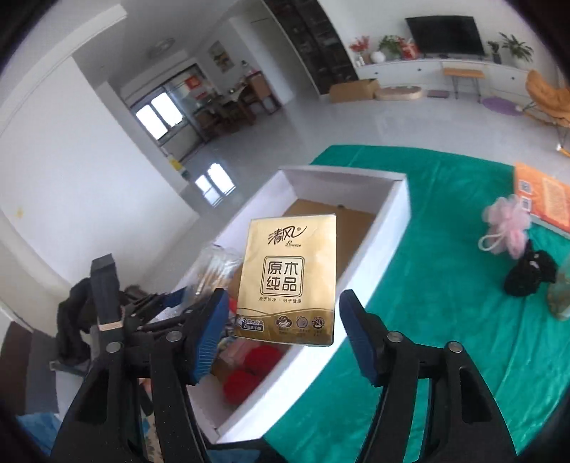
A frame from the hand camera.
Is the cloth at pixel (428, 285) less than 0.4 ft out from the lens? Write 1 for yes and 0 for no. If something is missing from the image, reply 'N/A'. 0
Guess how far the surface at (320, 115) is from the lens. approximately 8.1 ft
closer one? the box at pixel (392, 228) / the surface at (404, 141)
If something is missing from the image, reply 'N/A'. the box at pixel (392, 228)
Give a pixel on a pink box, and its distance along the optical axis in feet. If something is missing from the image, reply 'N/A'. N/A
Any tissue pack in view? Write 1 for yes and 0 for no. 1
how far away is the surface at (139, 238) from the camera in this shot approximately 5.6 ft
